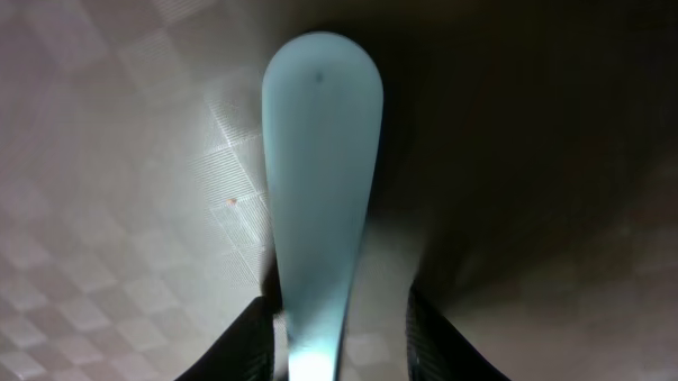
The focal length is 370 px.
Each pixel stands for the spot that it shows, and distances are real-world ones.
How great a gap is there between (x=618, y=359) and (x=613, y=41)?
0.267 feet

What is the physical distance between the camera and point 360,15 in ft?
0.207

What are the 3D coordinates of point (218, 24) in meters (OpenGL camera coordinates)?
(-0.022, 0.030, -0.066)

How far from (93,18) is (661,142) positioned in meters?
0.109

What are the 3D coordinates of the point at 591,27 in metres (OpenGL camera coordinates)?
(0.043, 0.028, -0.061)

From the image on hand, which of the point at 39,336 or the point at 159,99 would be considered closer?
the point at 159,99

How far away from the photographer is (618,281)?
8.3 centimetres

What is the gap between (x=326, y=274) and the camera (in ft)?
0.269

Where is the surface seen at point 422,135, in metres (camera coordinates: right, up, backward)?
(0.016, 0.011, -0.072)

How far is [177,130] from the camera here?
2.99 inches

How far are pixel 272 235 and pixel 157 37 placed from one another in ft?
0.153

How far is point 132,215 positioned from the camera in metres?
0.087

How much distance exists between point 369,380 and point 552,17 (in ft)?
0.328

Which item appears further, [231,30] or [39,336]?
[39,336]

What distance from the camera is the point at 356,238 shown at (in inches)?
3.15

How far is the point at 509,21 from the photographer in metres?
0.062

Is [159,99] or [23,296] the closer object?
[159,99]

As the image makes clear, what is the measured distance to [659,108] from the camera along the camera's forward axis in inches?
2.58

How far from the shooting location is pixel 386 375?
0.104 meters

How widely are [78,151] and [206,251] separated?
0.116ft

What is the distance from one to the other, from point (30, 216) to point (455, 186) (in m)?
0.101
